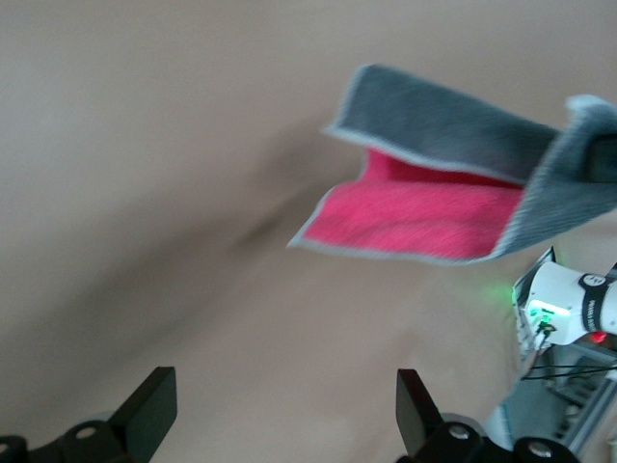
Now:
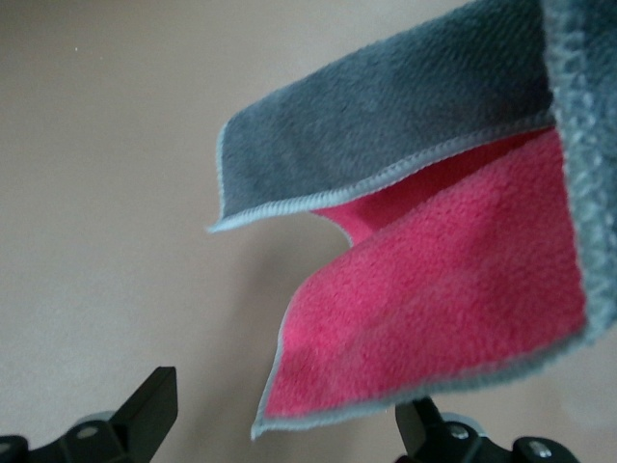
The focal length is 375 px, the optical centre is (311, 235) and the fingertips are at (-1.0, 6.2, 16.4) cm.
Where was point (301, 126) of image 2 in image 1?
[418, 113]
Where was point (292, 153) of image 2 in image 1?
[404, 120]
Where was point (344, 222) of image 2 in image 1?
[374, 162]
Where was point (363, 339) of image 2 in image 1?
[387, 226]
